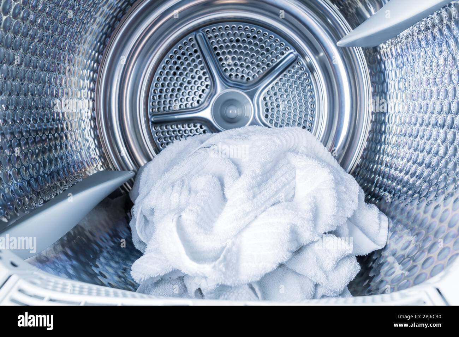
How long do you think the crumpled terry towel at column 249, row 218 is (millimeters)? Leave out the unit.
360
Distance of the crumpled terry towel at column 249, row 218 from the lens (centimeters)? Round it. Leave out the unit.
68
